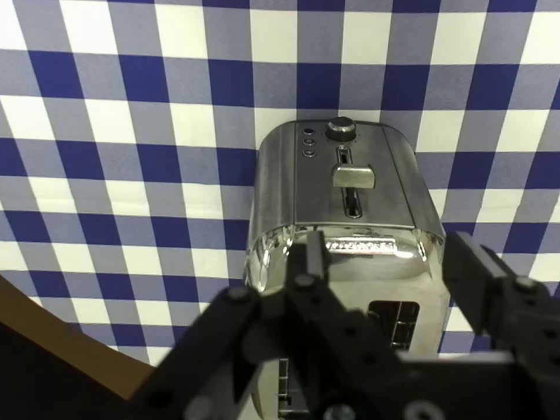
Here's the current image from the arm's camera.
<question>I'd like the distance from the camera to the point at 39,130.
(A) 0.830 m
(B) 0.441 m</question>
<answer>B</answer>
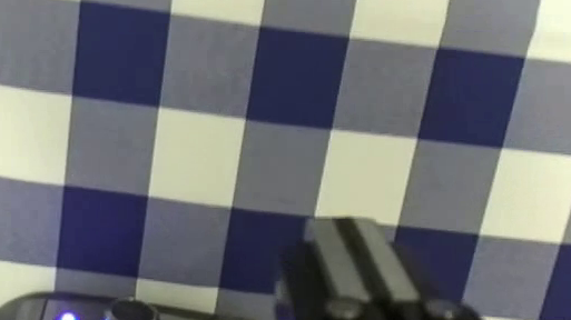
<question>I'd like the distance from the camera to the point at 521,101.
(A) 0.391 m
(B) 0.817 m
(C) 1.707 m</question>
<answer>A</answer>
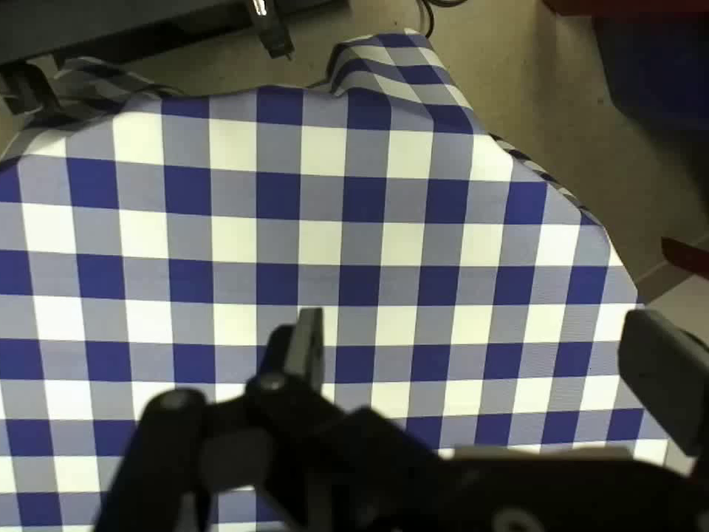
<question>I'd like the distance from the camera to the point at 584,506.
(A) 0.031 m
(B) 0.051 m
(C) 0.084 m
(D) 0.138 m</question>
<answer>C</answer>
